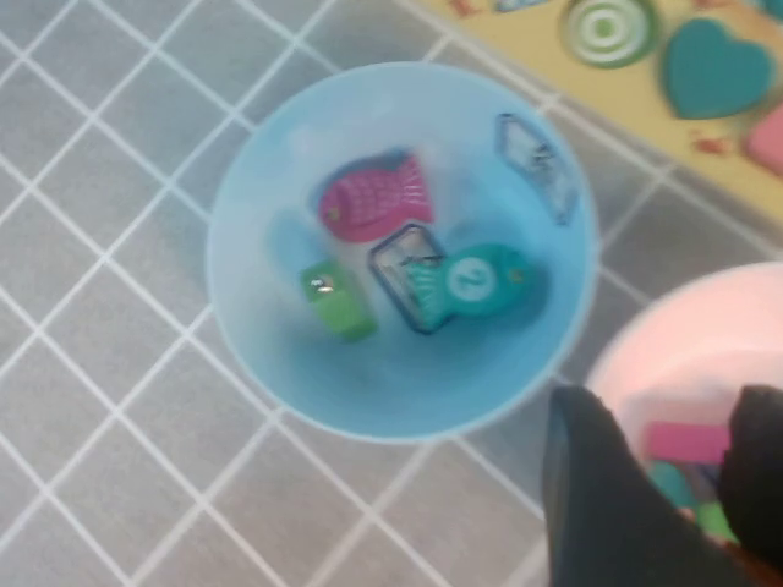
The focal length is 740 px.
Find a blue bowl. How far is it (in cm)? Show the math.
Position in the image: (246, 245)
Opposite edges: (207, 252), (597, 252)
Apparent span = 597 − 207 = 390 px
Physical span ≈ 12.3 cm
Distance = focal length × physical span ÷ apparent span = 740 × 12.3 ÷ 390 = 23.3 cm
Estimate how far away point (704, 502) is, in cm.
22.4
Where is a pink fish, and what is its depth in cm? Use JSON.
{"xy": [373, 196], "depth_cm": 26.6}
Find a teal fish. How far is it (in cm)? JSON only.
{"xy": [471, 280], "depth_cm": 24.9}
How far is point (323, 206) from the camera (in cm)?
27.2
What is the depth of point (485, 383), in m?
0.24
